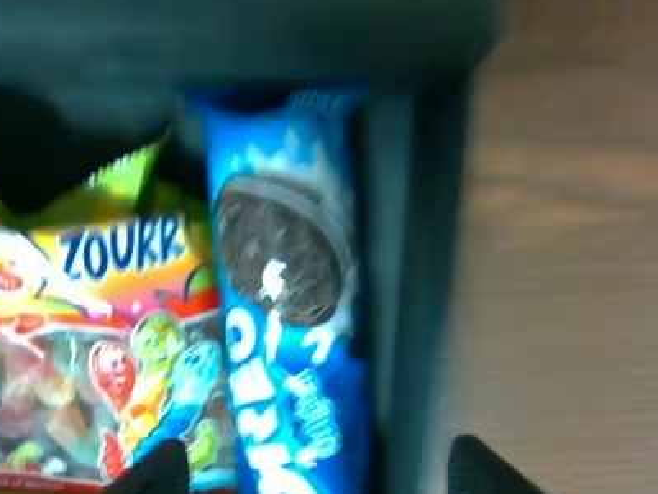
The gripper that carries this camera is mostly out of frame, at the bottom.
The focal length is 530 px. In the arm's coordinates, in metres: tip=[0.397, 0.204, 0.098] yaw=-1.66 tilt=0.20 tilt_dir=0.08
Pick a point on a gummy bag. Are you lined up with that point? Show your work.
Gummy bag: at (38, 345)
Going straight down, the gripper lands at: (320, 349)
Gap right in the picture ≈ -0.087 m
Gap up in the picture ≈ -0.001 m
Picture right, in the arm's axes = (cos(yaw), sin(yaw)) = (cos(-1.66), sin(-1.66)) = (-0.089, -0.996)
Picture up, in the arm's axes = (-sin(yaw), cos(yaw)) = (0.996, -0.089)
Move = gap right × picture right + gap up × picture up = -0.087 × (-0.089, -0.996) + (-0.001) × (0.996, -0.089) = (0.007, 0.087) m
Goal = tip + move = (0.397, 0.204) + (0.007, 0.087) = (0.404, 0.291) m
Distance to move = √(0.007² + 0.087²) = 0.087 m
Lined up (within 0.02 m)? 0.087 ≥ 0.02, so no
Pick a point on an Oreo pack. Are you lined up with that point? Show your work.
Oreo pack: at (281, 345)
Going straight down, the gripper lands at: (320, 349)
Gap right in the picture ≈ -0.012 m
Gap up in the picture ≈ 0.001 m
Picture right, in the arm's axes = (cos(yaw), sin(yaw)) = (cos(-1.66), sin(-1.66)) = (-0.089, -0.996)
Picture up, in the arm's axes = (-sin(yaw), cos(yaw)) = (0.996, -0.089)
Move = gap right × picture right + gap up × picture up = -0.012 × (-0.089, -0.996) + 0.001 × (0.996, -0.089) = (0.002, 0.012) m
Goal = tip + move = (0.397, 0.204) + (0.002, 0.012) = (0.399, 0.216) m
Distance to move = √(0.002² + 0.012²) = 0.012 m
Lined up (within 0.02 m)? 0.012 < 0.02, so yes
